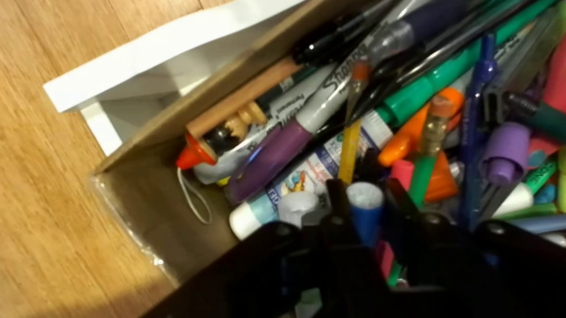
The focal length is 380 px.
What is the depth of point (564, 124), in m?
0.171
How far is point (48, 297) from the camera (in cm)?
73.4
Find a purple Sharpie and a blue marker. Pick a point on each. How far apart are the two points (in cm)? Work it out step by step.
Purple Sharpie: at (272, 161), depth: about 17.3 cm
Blue marker: at (367, 221), depth: about 15.3 cm
Difference across the image: about 4.7 cm
Depth difference = 17.3 - 15.3 = 2.0 cm
Total distance = sqrt(difference across the image^2 + depth difference^2) = sqrt(4.7^2 + 2.0^2) = 5.1 cm
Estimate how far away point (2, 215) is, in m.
0.700
